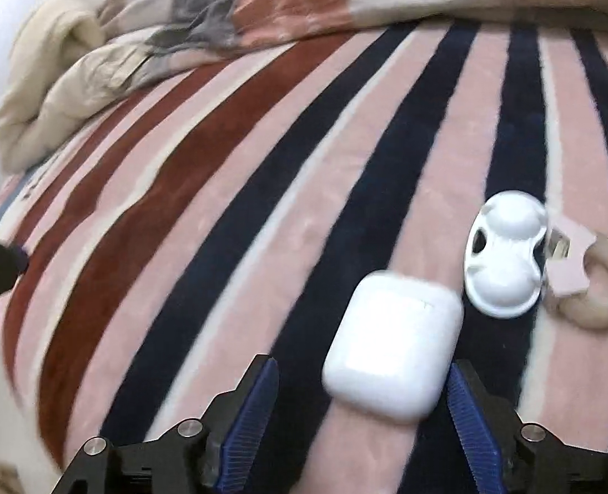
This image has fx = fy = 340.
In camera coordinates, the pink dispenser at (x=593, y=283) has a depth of 10 centimetres.
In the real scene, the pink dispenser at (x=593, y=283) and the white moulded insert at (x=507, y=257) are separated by 4 centimetres, point to point.
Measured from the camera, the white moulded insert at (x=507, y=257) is 12 centimetres away.
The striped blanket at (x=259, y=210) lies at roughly 19 centimetres from the camera.
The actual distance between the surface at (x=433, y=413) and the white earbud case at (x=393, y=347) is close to 3 centimetres.
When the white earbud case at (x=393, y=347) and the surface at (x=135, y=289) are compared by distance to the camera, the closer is the white earbud case at (x=393, y=347).
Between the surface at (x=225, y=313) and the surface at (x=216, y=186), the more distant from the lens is the surface at (x=216, y=186).
